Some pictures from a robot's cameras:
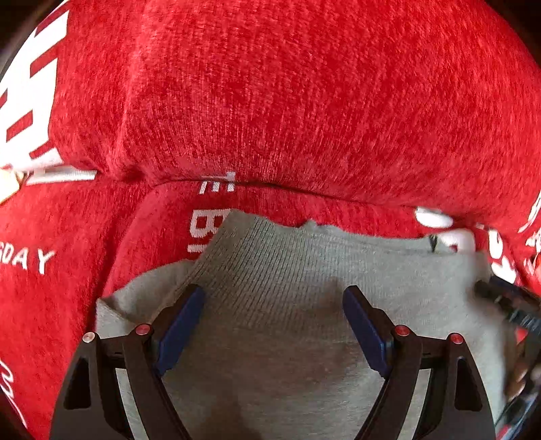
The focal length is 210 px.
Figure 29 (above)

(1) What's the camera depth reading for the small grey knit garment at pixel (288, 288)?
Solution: 119 mm
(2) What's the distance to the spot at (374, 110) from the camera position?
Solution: 96 mm
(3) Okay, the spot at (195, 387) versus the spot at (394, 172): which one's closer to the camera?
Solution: The spot at (195, 387)
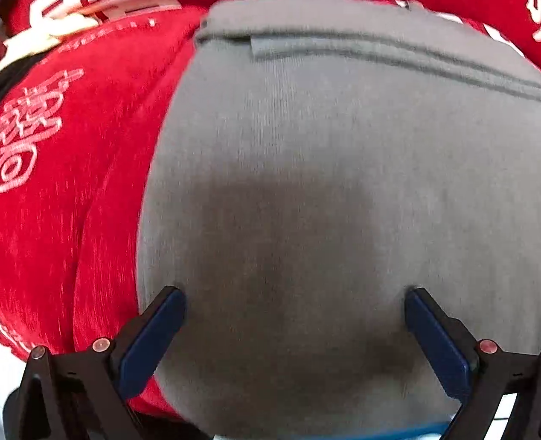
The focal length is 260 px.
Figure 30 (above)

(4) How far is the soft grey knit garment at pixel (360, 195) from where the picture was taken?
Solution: 110 mm
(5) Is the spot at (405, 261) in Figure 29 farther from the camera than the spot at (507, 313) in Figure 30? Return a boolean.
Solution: True
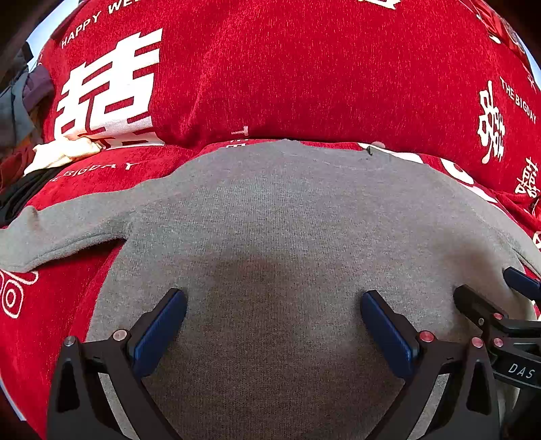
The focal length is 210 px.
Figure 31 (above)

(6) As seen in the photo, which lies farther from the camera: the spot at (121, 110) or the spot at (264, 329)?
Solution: The spot at (121, 110)
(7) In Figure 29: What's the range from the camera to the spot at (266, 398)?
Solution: 81 mm
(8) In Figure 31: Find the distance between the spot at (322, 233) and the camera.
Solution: 151 mm
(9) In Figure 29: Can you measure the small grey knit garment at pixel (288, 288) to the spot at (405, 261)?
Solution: 109 mm
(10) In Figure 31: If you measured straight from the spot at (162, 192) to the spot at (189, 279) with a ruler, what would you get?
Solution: 120 mm
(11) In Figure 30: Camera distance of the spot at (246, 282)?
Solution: 103 mm
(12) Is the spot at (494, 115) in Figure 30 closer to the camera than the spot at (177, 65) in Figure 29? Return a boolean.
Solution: False
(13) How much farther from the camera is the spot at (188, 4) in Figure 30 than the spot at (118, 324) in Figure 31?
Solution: 227 mm
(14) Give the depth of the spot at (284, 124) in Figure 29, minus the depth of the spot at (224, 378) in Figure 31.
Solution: 31 mm
